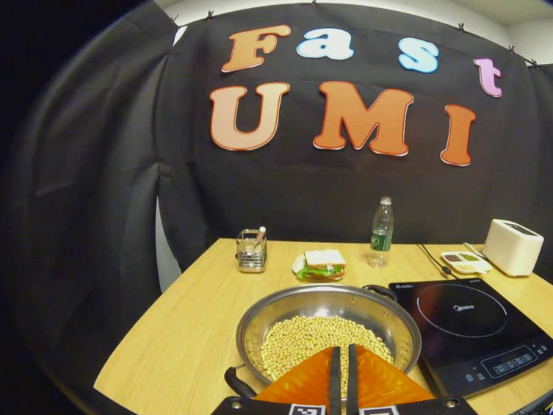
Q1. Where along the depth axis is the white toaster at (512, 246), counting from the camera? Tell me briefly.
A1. Approximately 413 millimeters.

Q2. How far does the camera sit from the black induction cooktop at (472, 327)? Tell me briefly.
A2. Looks like 237 millimeters.

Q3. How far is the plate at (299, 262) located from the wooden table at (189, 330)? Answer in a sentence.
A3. I get 381 millimeters.

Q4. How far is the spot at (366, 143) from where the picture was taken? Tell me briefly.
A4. 784 millimeters or so.

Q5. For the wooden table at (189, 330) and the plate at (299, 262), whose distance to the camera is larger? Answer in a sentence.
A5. It would be the plate.

